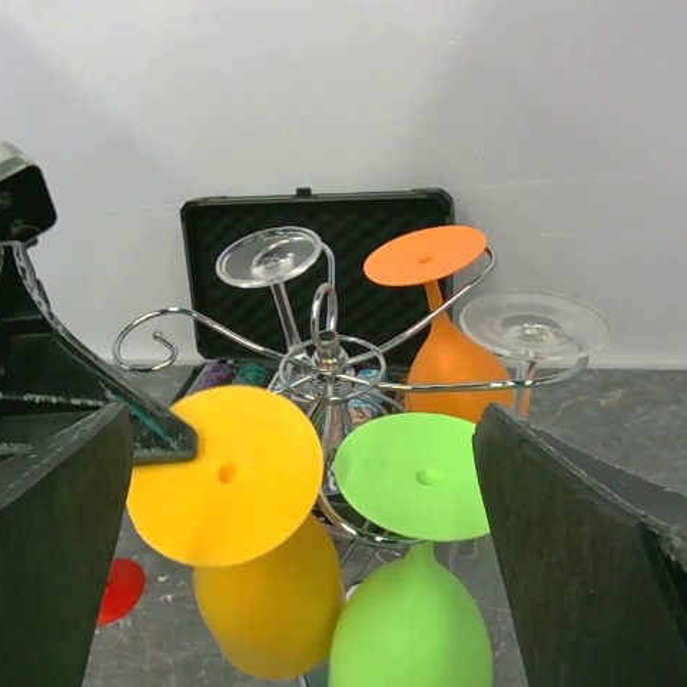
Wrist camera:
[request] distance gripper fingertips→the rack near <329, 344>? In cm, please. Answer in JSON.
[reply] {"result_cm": 16.9}
